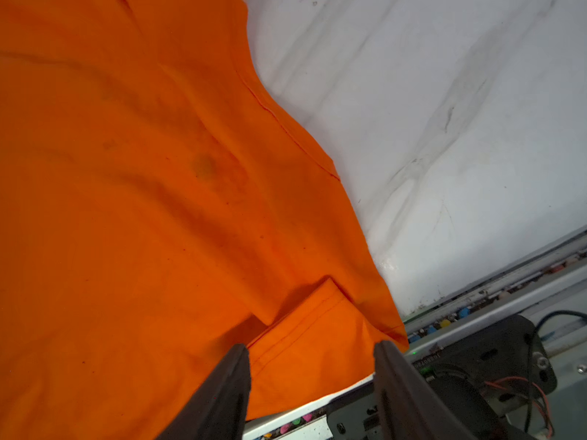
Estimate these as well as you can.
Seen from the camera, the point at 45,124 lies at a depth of 22.5 cm.
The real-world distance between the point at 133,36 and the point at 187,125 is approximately 7.9 cm.
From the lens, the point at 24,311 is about 24.5 cm away.
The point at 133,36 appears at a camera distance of 21.0 cm.
